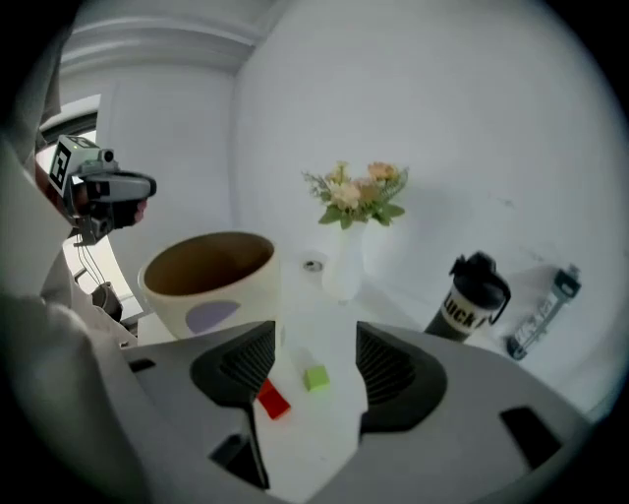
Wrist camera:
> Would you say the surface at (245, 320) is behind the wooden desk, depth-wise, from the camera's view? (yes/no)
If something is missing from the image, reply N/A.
N/A
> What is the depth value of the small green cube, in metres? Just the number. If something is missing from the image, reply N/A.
0.172
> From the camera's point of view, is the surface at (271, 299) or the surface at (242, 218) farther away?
surface at (242, 218)
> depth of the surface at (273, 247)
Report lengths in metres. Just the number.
0.190
